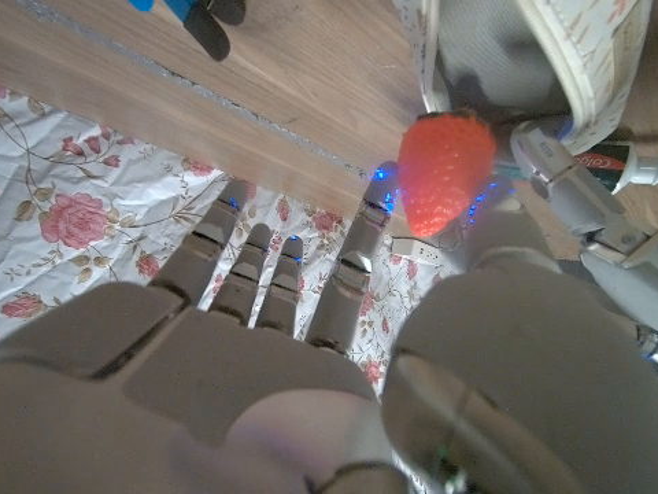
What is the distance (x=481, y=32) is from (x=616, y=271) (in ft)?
0.42

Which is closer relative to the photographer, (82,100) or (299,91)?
(299,91)

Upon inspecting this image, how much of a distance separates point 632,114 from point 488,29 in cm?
12.8

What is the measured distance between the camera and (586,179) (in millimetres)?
155

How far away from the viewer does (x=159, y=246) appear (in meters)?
0.50

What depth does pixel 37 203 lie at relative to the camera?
0.40 m

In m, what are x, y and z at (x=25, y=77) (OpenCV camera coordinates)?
(-0.350, -0.180, 0.333)

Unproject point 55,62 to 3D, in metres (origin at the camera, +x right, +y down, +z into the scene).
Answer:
(-0.269, -0.168, 0.287)

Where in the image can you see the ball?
(444, 173)

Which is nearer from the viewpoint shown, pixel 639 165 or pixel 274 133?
pixel 639 165

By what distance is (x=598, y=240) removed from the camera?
6.07 inches

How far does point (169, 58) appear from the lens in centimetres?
24.8

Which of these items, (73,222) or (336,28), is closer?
(336,28)

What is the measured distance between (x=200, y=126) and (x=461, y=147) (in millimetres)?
347

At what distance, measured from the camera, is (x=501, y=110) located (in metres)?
0.23

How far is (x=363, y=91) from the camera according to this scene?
24.8 centimetres

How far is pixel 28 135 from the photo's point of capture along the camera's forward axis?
1.296 ft

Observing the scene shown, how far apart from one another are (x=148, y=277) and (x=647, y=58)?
58.2 cm
